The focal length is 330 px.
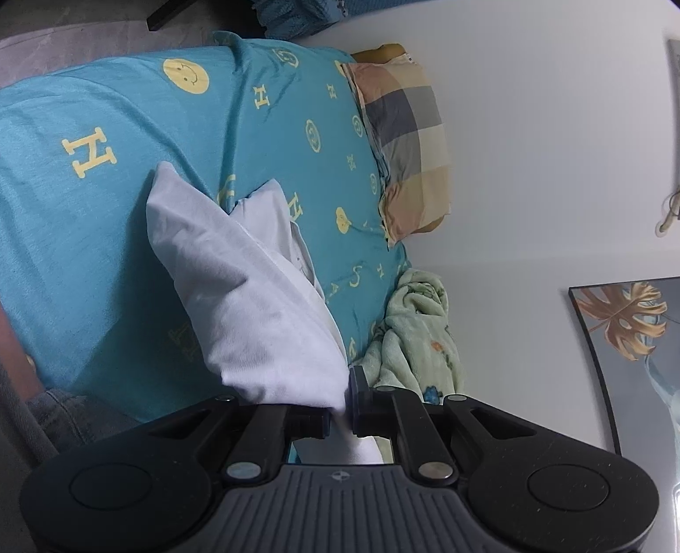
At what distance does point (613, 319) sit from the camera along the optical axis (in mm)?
966

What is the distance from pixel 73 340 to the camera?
0.604 ft

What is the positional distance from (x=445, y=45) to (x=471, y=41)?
0.115m

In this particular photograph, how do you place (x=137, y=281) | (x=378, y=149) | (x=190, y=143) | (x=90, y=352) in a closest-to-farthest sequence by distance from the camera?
(x=90, y=352)
(x=137, y=281)
(x=190, y=143)
(x=378, y=149)

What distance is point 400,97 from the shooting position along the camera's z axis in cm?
101.7

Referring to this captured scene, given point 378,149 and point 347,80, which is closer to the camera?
point 347,80

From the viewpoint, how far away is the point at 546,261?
4.656 feet

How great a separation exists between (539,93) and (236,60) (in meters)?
1.271

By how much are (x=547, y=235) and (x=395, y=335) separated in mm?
1120

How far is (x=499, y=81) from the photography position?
1077mm

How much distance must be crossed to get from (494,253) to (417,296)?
2.370 ft

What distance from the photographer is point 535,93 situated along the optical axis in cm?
105.3

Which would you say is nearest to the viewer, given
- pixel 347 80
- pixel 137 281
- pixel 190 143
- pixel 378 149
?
pixel 137 281

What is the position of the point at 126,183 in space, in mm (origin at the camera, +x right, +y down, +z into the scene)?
(-191, -86, 240)

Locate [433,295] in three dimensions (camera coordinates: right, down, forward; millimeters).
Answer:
(329, 64, 1116)

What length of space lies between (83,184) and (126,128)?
0.242 feet

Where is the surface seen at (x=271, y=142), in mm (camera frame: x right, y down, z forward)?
(-111, -221, 497)

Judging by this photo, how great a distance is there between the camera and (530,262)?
4.768ft

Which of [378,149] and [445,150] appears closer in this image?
[378,149]

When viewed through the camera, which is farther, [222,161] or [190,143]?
[222,161]

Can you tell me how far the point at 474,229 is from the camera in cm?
149.5

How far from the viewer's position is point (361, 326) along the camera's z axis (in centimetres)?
82.9

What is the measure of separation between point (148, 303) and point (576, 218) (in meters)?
1.721
